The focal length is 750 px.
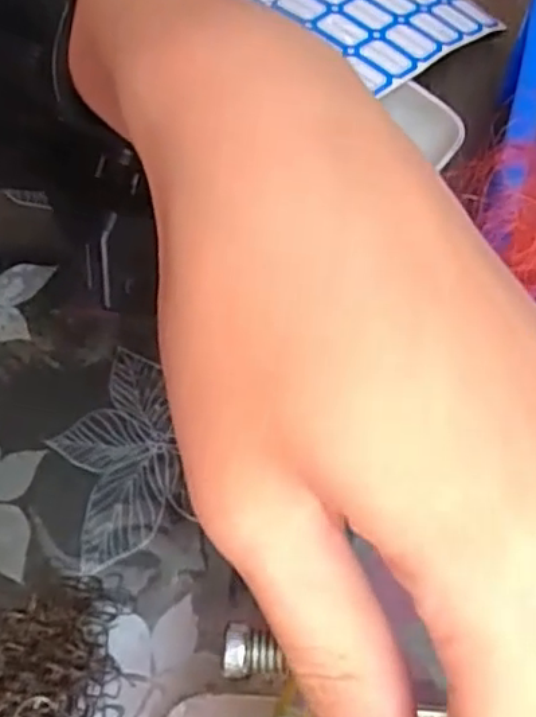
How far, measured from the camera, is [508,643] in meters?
0.10

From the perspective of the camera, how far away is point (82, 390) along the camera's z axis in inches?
12.43

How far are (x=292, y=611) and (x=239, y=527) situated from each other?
0.68 inches

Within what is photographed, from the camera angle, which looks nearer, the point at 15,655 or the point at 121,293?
the point at 121,293

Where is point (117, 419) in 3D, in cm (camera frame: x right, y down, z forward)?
(-5.9, 2.2, 31.0)

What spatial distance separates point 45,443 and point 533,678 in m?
0.24

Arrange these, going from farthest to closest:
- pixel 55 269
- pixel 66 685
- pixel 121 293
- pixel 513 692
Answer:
1. pixel 55 269
2. pixel 66 685
3. pixel 121 293
4. pixel 513 692

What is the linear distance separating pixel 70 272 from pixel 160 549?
125 millimetres

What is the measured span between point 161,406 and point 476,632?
0.720 ft

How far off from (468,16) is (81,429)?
281mm

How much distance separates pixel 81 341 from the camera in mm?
323

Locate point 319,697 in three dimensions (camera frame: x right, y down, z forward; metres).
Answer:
(0.009, 0.055, 0.135)

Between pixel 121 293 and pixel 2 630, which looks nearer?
pixel 121 293

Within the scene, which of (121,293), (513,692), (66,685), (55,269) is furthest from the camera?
(55,269)

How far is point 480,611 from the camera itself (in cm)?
10.5

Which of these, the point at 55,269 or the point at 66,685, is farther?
the point at 55,269

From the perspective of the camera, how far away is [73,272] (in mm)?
335

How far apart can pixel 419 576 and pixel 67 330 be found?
245 mm

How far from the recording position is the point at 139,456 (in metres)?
0.30

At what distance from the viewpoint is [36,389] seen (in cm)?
31.6

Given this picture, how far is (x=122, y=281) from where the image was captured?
8.24 inches

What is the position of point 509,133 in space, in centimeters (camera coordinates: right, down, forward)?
(8.8, -8.2, 25.9)

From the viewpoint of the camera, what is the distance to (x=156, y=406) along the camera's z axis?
31.2cm
